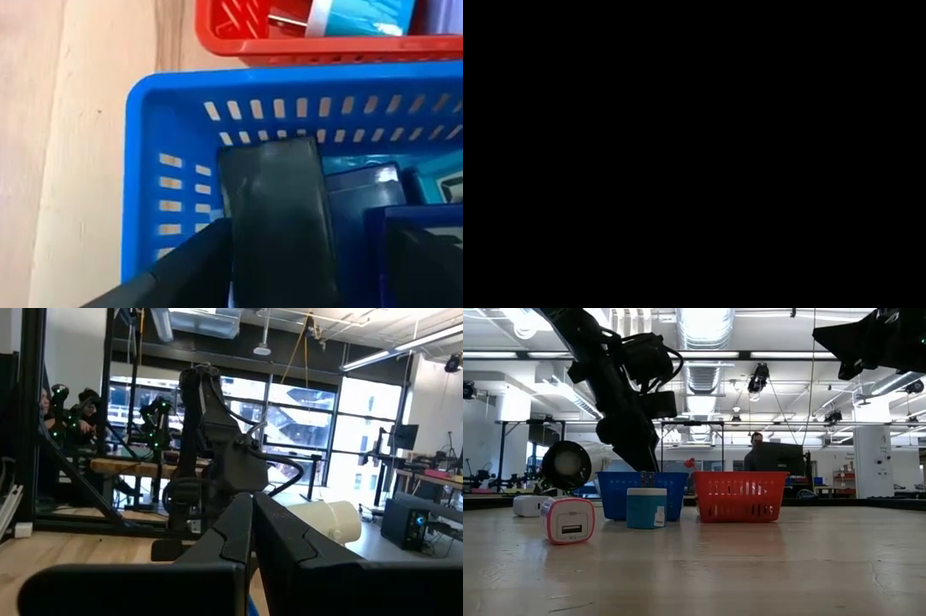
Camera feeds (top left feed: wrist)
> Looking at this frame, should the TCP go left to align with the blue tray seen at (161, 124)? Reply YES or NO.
YES
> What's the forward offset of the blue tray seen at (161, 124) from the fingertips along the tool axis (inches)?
0.3in
